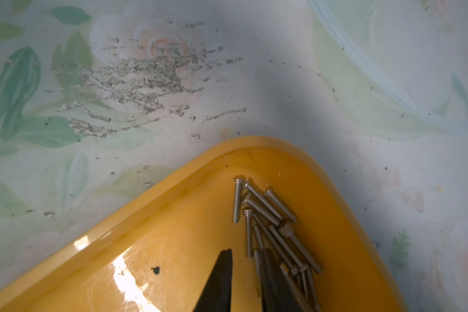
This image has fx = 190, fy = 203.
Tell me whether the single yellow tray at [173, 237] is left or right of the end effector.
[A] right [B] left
B
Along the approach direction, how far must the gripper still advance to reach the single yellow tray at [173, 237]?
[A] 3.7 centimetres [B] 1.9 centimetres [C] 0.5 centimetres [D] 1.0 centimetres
A
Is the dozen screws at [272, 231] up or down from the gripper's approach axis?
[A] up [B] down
B
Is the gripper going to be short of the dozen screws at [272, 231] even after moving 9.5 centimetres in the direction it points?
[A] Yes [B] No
B
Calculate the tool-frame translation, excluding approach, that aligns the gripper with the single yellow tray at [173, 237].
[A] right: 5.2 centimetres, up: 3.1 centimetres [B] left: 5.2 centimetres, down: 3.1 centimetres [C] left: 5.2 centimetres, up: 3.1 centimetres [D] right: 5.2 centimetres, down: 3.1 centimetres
B
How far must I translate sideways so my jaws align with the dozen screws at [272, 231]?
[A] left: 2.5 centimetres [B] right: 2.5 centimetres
B
